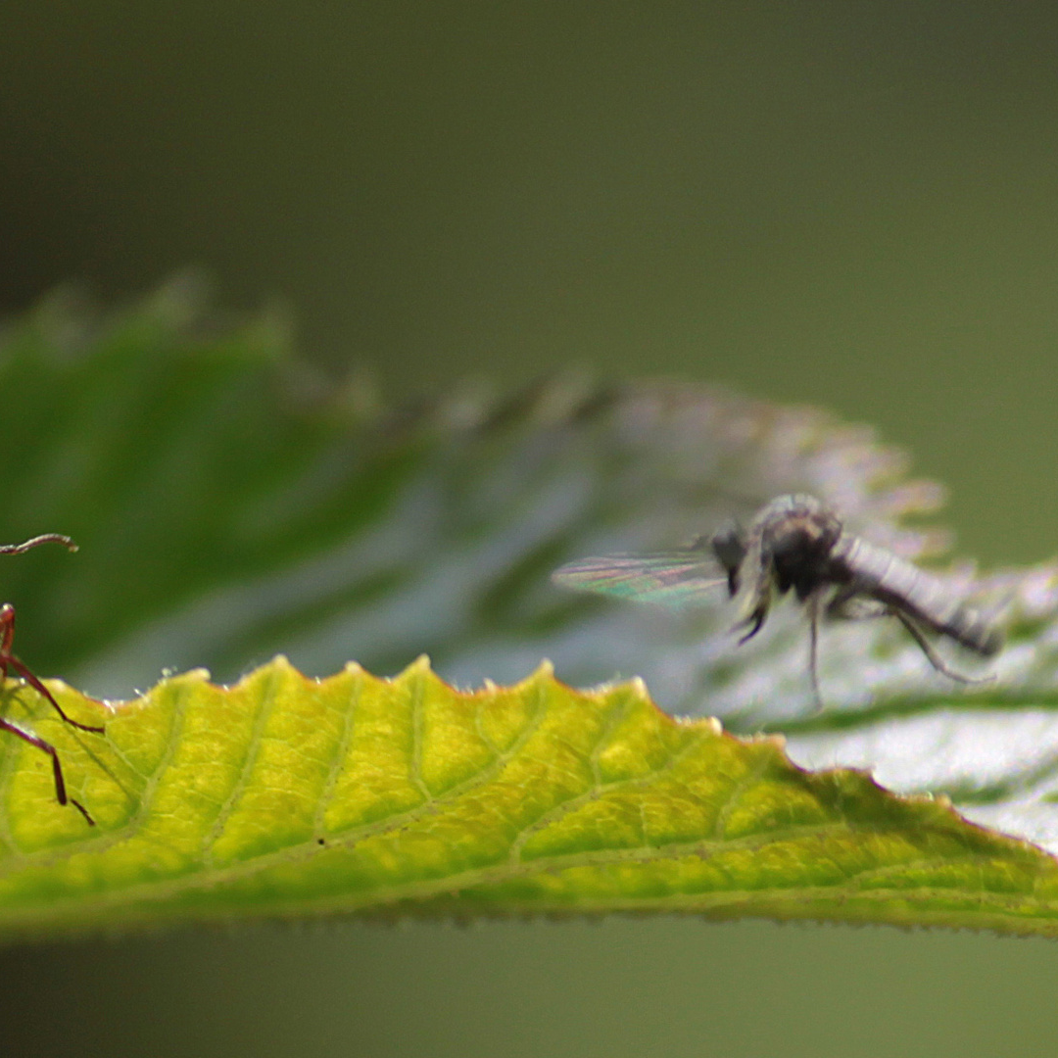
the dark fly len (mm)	12
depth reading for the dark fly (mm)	69
